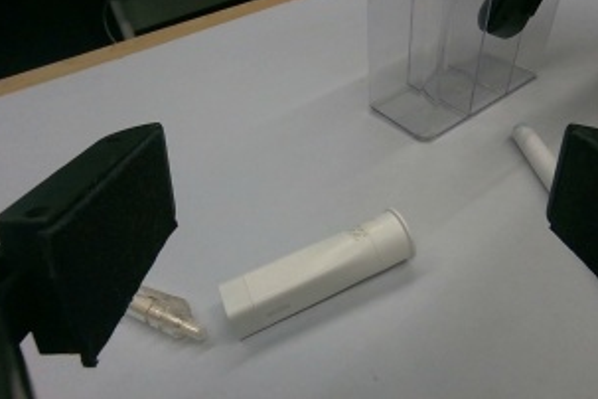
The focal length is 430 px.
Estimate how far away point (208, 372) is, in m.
0.179
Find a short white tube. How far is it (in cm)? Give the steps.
Location: (293, 283)
Opposite edges: (226, 313), (407, 229)
Apparent size = sqrt((407 - 226)**2 + (313 - 229)**2) = 200 px
True size ~ 8.7 cm
Distance = focal length * true size / apparent size = 430 * 8.7 / 200 = 18.7 cm
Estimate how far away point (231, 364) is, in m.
0.180
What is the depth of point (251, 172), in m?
0.278
